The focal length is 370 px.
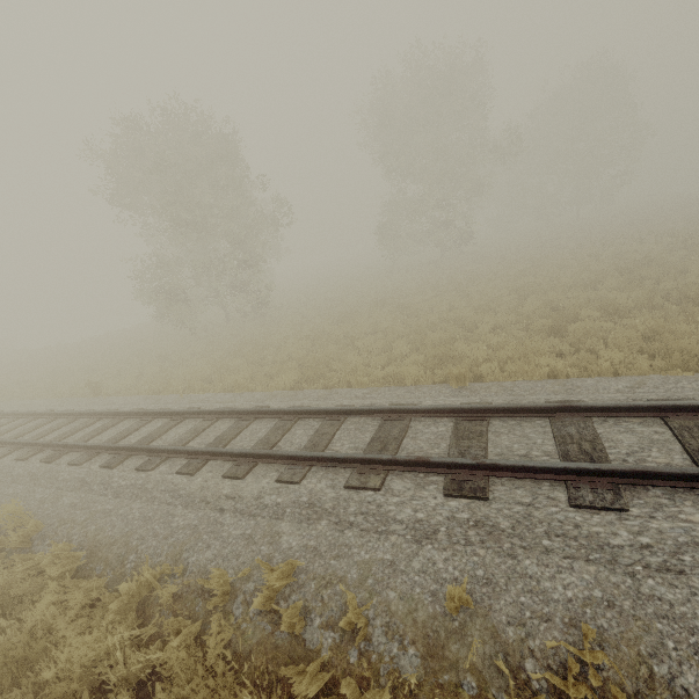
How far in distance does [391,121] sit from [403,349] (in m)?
20.8

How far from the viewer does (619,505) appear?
401 centimetres

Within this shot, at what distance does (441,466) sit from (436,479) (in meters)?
0.18

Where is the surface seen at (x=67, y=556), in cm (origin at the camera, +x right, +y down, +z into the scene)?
(-407, 300, 526)

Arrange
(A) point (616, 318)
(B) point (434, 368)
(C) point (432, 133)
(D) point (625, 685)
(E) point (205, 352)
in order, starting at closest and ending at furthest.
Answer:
(D) point (625, 685), (B) point (434, 368), (A) point (616, 318), (E) point (205, 352), (C) point (432, 133)

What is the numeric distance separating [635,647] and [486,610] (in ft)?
3.64

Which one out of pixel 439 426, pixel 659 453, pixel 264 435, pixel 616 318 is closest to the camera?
pixel 659 453

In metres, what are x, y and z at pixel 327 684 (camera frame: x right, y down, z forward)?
(-0.21, 3.15, 3.47)

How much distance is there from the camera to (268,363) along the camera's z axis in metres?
14.1

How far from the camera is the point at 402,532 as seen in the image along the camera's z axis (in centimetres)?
448

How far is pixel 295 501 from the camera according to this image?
5292 millimetres

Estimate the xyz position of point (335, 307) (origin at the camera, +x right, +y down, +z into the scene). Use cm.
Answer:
(-79, -233, 2081)

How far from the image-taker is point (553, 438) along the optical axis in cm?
542

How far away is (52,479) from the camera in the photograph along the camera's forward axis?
7558 millimetres

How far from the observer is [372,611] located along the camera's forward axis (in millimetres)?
3738

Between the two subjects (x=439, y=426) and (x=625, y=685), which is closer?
(x=625, y=685)

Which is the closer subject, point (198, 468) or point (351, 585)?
point (351, 585)

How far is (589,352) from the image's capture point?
886 centimetres

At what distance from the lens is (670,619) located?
310 centimetres

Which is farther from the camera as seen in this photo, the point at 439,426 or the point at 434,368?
the point at 434,368

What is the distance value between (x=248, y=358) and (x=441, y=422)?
9531mm

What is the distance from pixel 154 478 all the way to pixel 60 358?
78.3ft
